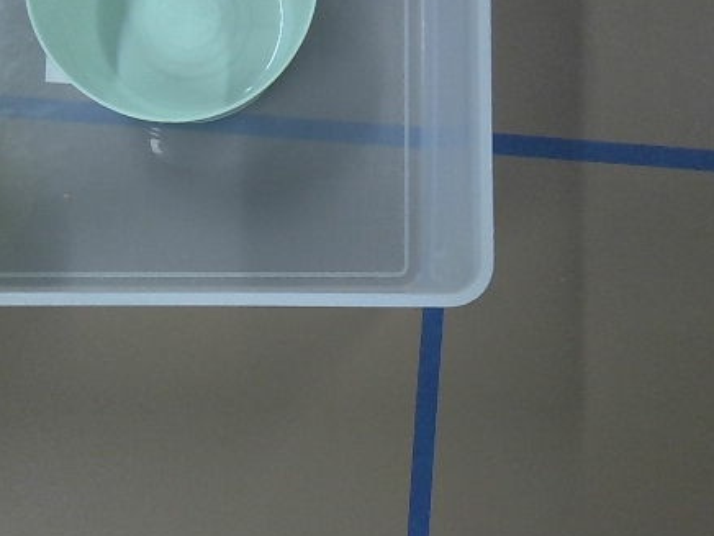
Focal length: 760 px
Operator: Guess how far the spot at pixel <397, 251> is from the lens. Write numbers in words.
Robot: fourteen inches
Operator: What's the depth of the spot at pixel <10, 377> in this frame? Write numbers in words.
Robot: thirteen inches
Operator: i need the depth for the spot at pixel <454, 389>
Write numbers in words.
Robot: fourteen inches
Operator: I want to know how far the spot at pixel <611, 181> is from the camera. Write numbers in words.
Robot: fourteen inches
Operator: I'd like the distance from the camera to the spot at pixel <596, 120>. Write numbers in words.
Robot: fourteen inches
